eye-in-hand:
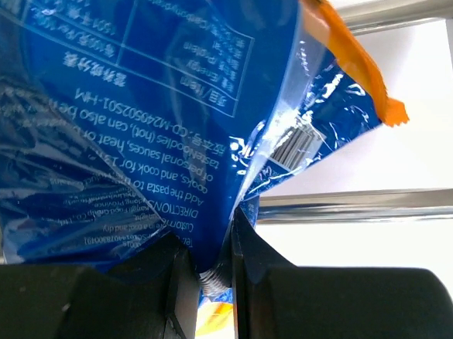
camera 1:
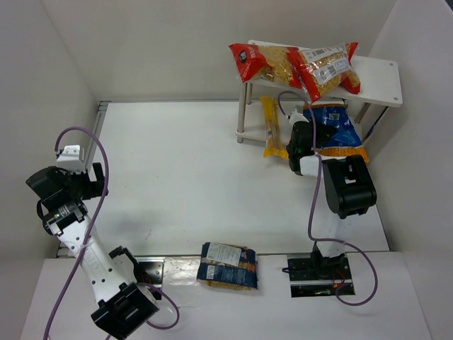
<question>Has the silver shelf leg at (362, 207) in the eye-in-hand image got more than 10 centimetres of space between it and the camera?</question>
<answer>yes</answer>
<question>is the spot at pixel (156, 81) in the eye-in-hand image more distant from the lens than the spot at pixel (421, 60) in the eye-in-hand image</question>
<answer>no</answer>
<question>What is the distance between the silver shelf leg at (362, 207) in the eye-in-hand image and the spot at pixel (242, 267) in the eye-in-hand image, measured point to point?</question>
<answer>~19.5 centimetres</answer>
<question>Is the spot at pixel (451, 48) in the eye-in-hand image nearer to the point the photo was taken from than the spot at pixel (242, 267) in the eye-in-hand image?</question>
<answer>no</answer>
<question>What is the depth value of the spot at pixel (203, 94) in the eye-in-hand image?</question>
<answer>About 9.5 centimetres from the camera.</answer>
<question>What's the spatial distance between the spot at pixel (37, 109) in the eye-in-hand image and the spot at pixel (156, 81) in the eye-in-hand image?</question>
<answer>Roughly 4.0 centimetres.</answer>
